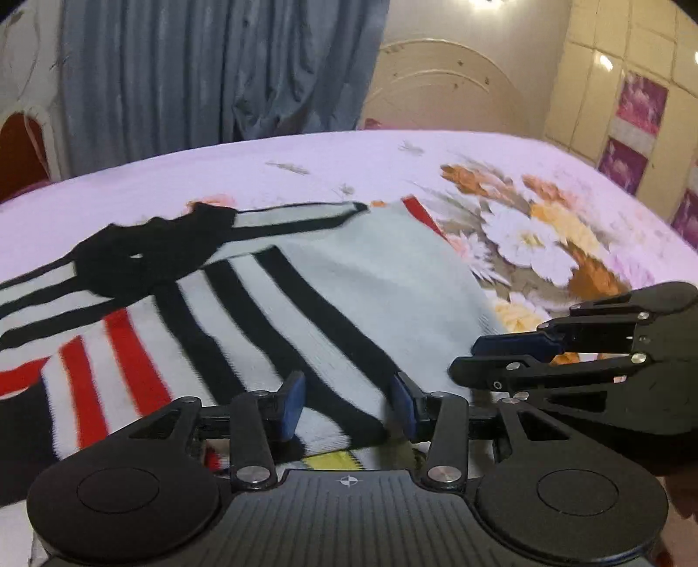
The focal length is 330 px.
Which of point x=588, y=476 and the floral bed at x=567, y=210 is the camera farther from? The floral bed at x=567, y=210.
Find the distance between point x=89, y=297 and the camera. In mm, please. Approximately 186 mm.
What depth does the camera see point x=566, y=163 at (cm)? Close to 63.2 cm.
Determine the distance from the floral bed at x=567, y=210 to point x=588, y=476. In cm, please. roughly 50.4 cm
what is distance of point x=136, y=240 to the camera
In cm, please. 23.6 cm, roughly.
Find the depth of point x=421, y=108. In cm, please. 163.0 cm from the camera.
